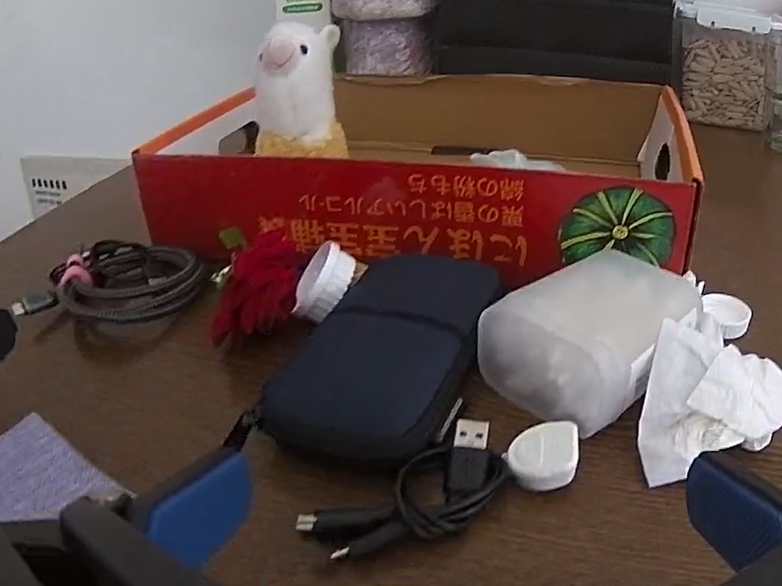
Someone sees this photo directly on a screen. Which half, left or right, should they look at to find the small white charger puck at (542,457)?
right
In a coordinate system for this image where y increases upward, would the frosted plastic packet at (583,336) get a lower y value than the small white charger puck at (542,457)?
no
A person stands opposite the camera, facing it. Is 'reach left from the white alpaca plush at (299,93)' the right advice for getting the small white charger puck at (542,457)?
yes
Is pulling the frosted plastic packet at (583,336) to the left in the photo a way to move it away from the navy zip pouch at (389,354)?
no
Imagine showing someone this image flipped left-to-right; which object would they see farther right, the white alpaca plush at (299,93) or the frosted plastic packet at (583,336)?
the white alpaca plush
